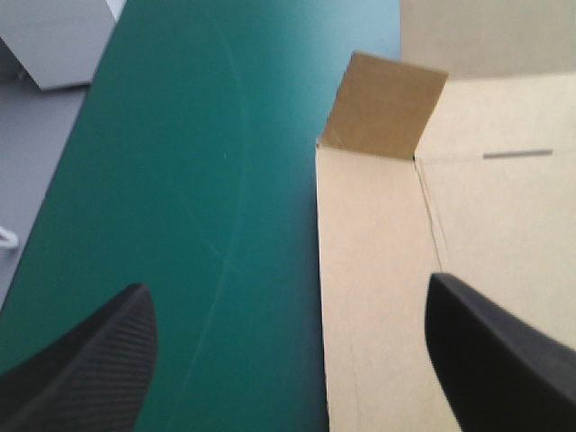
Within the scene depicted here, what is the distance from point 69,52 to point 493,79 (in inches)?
61.23

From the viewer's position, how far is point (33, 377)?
75 millimetres

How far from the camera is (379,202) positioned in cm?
38.5

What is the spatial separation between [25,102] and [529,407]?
2.00 metres

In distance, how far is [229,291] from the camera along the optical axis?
35.9cm

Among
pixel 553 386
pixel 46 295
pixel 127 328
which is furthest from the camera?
pixel 46 295

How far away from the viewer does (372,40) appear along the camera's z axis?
20.13 inches

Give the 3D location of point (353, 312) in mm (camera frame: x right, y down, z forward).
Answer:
(52, 90, 336)

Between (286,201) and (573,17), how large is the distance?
361mm

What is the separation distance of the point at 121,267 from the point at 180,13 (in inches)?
14.19

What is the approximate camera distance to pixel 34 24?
1480mm

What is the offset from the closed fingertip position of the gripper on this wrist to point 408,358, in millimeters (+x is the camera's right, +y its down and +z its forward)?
(85, 84, 195)

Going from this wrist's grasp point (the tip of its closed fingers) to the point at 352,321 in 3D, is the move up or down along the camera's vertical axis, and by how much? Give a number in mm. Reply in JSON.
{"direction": "down", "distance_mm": 64}

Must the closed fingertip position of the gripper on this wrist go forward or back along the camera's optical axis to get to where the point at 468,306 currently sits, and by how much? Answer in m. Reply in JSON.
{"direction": "back", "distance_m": 0.023}

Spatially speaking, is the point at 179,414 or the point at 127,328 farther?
the point at 179,414

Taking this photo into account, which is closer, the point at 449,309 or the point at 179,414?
the point at 449,309

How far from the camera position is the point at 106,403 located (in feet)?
0.30

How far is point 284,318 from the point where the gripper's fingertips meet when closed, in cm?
23.1

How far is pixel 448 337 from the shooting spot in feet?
0.34

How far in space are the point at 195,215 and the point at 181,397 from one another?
0.15 meters

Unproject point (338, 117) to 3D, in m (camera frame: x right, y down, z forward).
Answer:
(0.046, -0.064, 0.373)

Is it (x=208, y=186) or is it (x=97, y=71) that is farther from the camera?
(x=97, y=71)

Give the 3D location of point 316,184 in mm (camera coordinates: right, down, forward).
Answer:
(29, -8, 403)

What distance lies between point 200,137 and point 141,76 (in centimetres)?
12.8

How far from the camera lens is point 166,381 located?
32.9 cm

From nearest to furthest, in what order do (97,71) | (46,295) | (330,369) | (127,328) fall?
(127,328), (330,369), (46,295), (97,71)

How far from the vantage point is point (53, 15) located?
1465 millimetres
